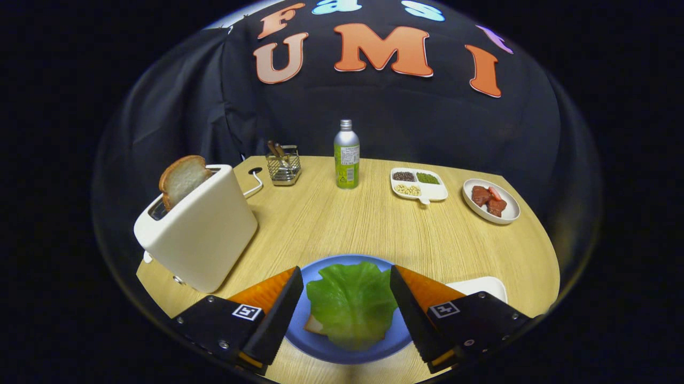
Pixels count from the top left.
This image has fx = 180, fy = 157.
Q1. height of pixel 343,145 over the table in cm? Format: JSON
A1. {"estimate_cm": 13.7}

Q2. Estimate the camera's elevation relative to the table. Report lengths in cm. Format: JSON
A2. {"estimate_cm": 27.2}

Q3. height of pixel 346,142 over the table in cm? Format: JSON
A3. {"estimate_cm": 14.4}

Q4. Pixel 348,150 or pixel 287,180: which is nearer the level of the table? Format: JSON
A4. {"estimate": "pixel 287,180"}

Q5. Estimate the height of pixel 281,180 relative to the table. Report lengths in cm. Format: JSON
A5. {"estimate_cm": 2.3}

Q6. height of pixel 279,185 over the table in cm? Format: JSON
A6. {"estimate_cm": 0.0}

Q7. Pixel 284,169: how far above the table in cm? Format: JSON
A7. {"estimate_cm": 5.3}

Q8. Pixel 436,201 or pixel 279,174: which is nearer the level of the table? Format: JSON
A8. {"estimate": "pixel 436,201"}

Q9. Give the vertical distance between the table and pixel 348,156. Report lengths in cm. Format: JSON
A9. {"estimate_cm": 10.7}

